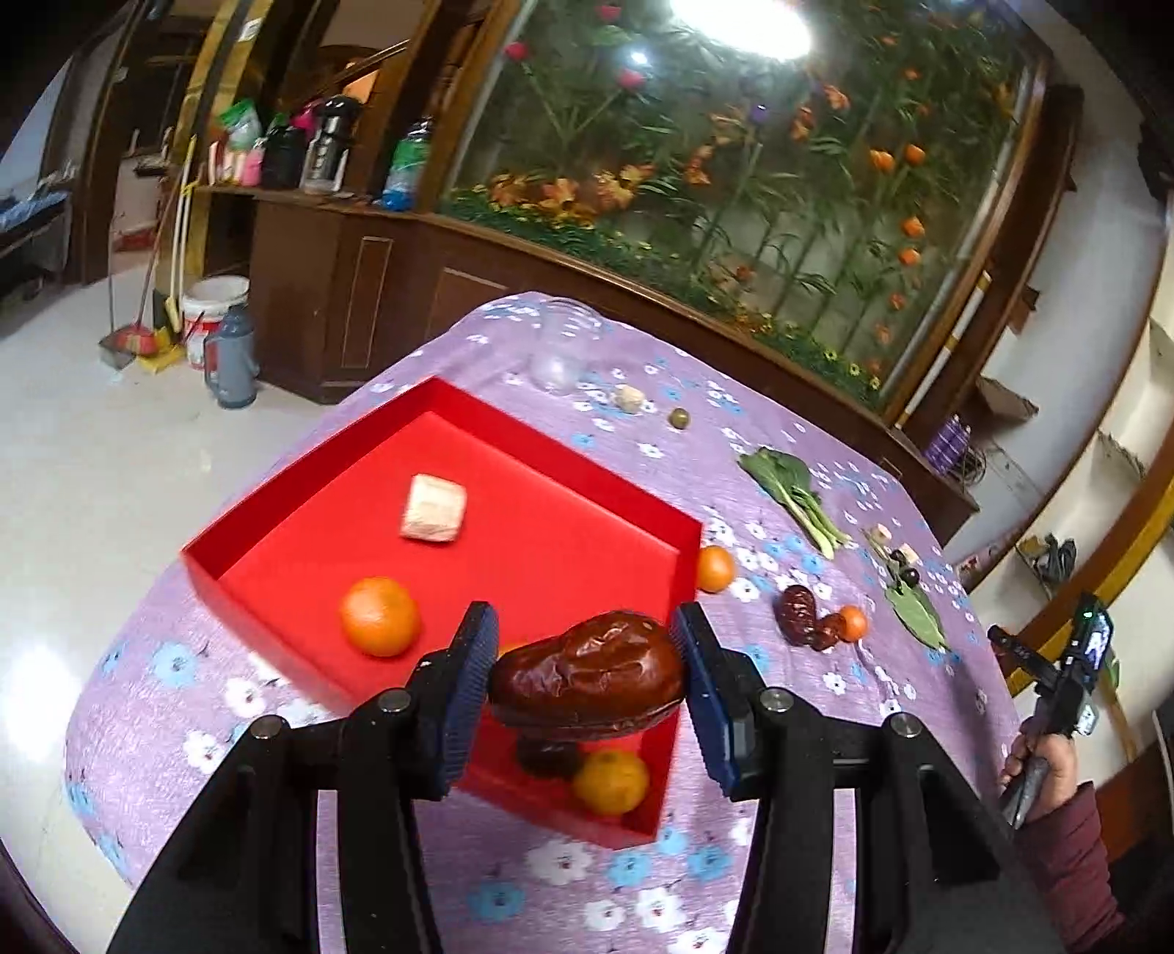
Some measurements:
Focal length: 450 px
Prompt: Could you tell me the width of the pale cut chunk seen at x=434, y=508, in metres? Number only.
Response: 0.033

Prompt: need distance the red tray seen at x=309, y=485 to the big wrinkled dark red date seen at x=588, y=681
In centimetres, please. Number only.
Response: 20.9

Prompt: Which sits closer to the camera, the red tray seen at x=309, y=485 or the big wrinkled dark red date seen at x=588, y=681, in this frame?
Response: big wrinkled dark red date

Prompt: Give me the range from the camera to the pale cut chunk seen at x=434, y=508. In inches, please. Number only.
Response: 9.2

